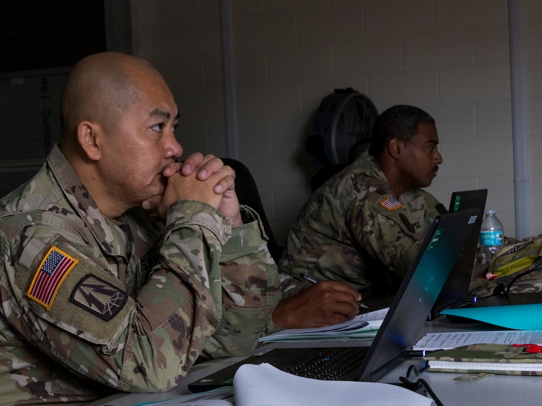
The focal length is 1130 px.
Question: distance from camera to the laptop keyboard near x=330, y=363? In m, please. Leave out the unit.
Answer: 1.440

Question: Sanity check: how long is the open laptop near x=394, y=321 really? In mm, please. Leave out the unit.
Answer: 415

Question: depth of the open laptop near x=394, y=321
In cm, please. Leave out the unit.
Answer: 131.5

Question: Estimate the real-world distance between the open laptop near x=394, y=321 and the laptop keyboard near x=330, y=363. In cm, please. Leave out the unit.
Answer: 15.6

